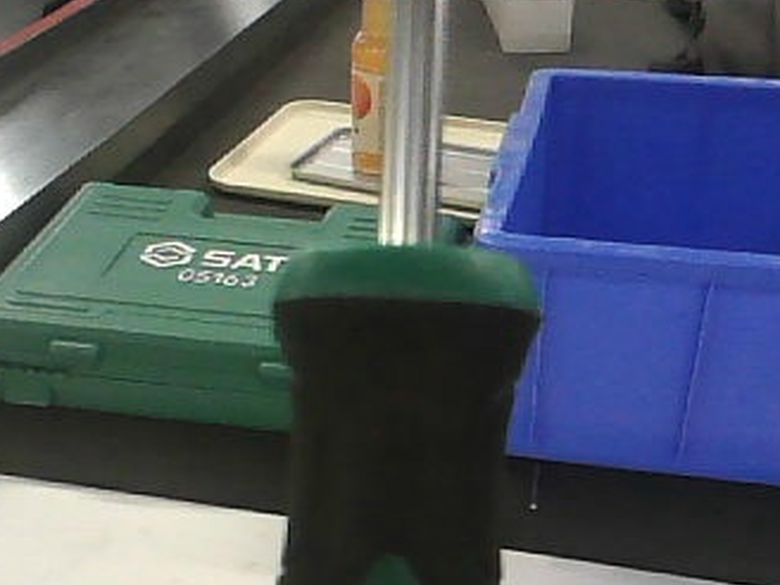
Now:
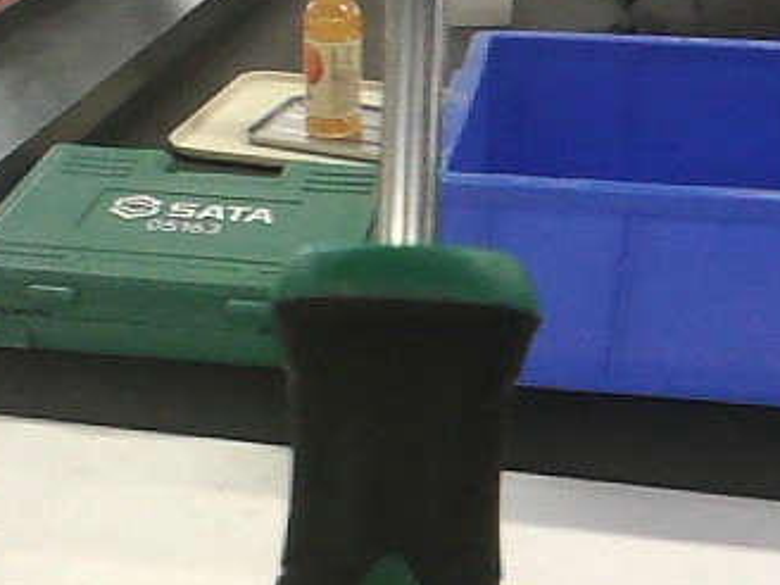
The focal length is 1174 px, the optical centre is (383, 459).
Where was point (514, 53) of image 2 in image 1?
[575, 94]
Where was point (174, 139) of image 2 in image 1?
[213, 173]
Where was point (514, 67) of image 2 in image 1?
[576, 111]
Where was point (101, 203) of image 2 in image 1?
[130, 249]
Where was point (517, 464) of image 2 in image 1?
[580, 552]
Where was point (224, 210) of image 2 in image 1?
[261, 259]
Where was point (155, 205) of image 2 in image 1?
[188, 253]
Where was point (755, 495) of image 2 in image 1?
out of view
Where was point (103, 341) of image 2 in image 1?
[128, 401]
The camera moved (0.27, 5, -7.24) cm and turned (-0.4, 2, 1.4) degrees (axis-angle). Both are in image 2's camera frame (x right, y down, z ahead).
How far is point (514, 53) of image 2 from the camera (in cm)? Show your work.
In image 1: (575, 94)
Lens distortion: small
Corrected for the turn = (575, 94) rotated by (0.4, -2, -1.4) degrees = (524, 83)
Disparity in y = 83 - 53 = 30 px
Pixels from centre = 83 - 459 = -376 px
Depth = (focal length * move down - pixels from centre * move ahead) / disparity = (1174 * 5 - (-376) * (-7.24)) / 30 = (5870 - 2722.24) / 30 = 3147.76 / 30 = 104.9 cm
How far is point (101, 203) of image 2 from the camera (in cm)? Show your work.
In image 1: (130, 249)
Lens distortion: small
Corrected for the turn = (130, 249) rotated by (0.4, -2, -1.4) degrees = (81, 246)
Disparity in y = 246 - 203 = 43 px
Pixels from centre = 246 - 459 = -213 px
Depth = (focal length * move down - pixels from centre * move ahead) / disparity = (1174 * 5 - (-213) * (-7.24)) / 43 = (5870 - 1542.12) / 43 = 4327.88 / 43 = 100.6 cm
